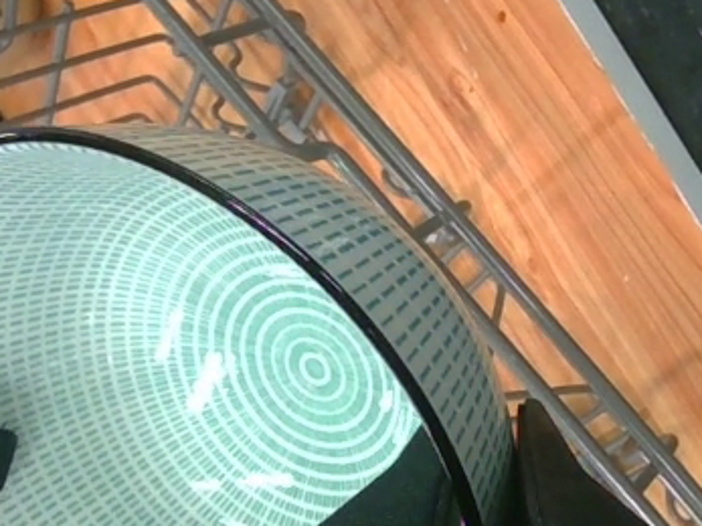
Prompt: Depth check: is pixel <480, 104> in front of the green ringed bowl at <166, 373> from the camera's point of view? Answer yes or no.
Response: no

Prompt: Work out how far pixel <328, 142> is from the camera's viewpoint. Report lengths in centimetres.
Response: approx. 38.5cm

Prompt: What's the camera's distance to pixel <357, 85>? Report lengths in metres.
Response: approx. 0.361m

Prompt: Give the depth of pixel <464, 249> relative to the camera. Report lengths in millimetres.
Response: approx. 347mm

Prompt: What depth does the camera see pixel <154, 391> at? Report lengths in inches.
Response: approx. 6.9in

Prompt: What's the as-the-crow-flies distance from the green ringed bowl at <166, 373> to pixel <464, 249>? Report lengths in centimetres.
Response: approx. 19.2cm

